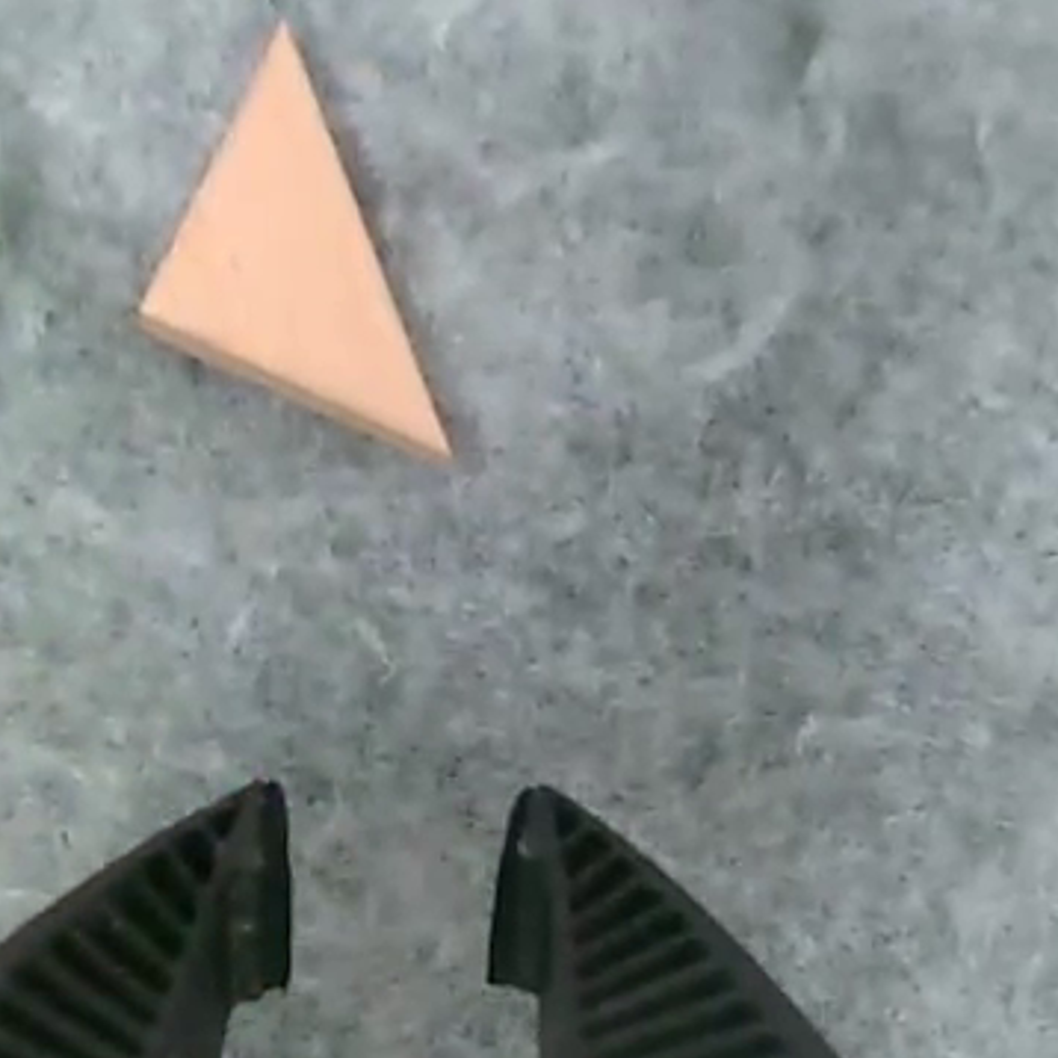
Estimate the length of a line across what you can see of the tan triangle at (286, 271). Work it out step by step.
Actual span ≈ 2.5 cm
Opposite edges: (143, 327), (371, 239)
Apparent span = √((371 - 143)² + (327 - 239)²) = 244 px
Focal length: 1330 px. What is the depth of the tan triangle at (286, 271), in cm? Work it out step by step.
Distance from the camera = focal length × actual span / apparent span = 1330 × 2.5 / 244 = 13.6 cm
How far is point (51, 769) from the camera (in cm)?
13.8
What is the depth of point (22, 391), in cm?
13.9
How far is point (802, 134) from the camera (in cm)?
15.5
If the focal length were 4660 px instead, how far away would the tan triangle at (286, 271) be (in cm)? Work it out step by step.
Distance from the camera = focal length × actual span / apparent span = 4660 × 2.5 / 244 = 47.7 cm
